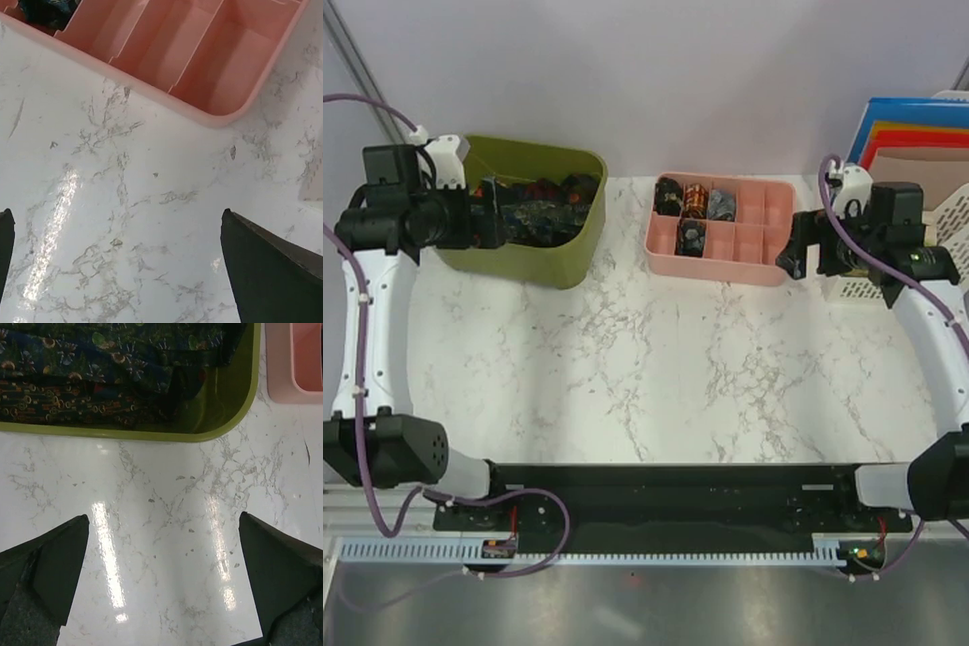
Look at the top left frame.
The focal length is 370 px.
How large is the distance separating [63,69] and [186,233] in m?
0.226

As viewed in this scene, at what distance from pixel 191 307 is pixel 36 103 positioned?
275 mm

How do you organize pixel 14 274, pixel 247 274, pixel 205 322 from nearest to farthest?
pixel 247 274, pixel 205 322, pixel 14 274

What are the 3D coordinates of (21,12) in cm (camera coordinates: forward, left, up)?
(34.7, 13.6, 14.6)

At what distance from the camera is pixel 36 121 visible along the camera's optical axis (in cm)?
40.3

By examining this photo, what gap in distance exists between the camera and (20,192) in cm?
39.6

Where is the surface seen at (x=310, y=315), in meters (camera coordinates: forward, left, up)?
(0.084, -0.033, -0.034)

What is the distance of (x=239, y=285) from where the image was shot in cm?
13.0

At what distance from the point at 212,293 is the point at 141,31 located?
0.866 feet

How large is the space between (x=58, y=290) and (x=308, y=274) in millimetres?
344

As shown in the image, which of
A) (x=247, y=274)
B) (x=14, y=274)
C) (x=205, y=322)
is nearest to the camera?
(x=247, y=274)

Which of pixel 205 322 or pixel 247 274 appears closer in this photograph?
pixel 247 274

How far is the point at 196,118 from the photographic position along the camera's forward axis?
33.8cm

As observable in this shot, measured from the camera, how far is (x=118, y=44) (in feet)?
1.312

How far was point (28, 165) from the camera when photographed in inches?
15.69

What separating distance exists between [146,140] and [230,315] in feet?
0.636

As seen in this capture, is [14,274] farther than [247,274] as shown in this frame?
Yes

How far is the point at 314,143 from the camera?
372mm

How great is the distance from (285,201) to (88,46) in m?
0.257

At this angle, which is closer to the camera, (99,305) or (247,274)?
(247,274)

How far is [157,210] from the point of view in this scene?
0.380 metres

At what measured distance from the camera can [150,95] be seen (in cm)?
36.2

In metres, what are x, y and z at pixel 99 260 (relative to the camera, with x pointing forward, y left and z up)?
(0.379, 0.065, -0.105)
